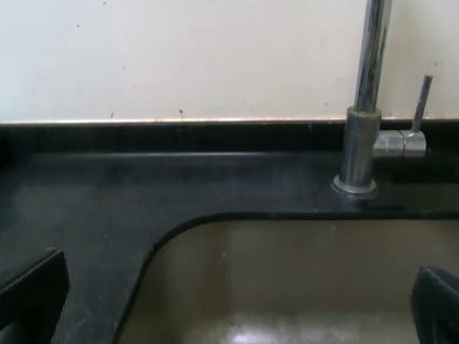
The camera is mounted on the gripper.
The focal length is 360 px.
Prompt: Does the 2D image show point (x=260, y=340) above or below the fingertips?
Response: below

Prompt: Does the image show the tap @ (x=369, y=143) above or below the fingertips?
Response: above

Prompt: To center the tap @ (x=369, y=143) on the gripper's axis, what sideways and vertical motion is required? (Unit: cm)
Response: right by 14.6 cm / down by 11.4 cm

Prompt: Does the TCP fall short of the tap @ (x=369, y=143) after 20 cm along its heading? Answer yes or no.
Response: yes

